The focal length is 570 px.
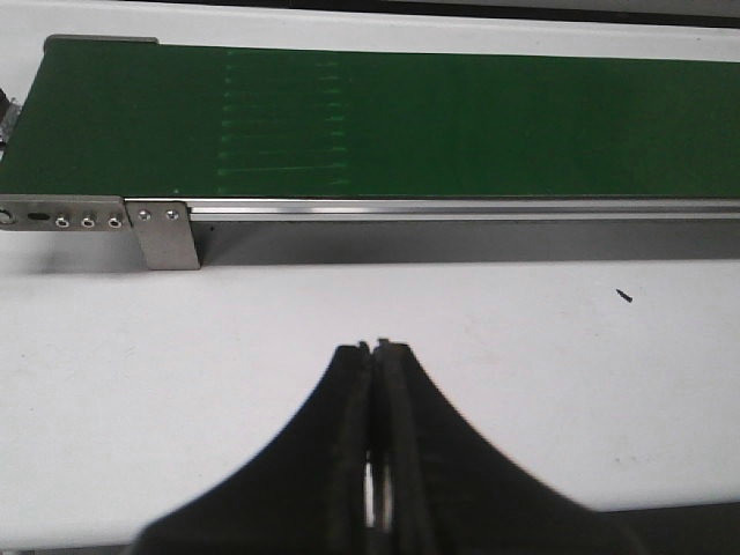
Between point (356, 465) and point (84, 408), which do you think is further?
point (84, 408)

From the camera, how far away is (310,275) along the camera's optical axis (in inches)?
15.52

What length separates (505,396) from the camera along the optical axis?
0.36 metres

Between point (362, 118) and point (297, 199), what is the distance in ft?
0.28

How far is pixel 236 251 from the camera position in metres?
0.40

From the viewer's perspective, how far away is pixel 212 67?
410mm

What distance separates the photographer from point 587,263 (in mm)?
426

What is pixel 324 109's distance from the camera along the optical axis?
0.40 meters

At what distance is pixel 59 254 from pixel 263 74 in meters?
0.19

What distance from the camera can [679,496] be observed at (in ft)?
1.08

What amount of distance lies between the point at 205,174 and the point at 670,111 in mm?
340

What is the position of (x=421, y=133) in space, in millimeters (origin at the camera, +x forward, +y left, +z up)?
(389, -35, 81)

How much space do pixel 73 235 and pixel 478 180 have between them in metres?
0.28

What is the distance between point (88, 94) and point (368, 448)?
369 millimetres

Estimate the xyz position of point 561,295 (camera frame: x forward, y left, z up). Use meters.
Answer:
(0.406, -0.136, -0.031)

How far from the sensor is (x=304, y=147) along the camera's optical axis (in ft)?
1.22

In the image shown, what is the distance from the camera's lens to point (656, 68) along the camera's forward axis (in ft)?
1.51

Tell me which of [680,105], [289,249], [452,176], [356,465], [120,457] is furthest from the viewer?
[680,105]

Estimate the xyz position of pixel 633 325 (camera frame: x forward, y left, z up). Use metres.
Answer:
(0.397, -0.182, -0.051)

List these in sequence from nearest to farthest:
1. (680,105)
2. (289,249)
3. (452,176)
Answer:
(452,176), (289,249), (680,105)

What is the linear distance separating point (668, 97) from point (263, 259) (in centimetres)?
33.1

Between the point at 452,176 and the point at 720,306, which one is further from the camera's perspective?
the point at 720,306

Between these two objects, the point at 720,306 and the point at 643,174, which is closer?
the point at 643,174
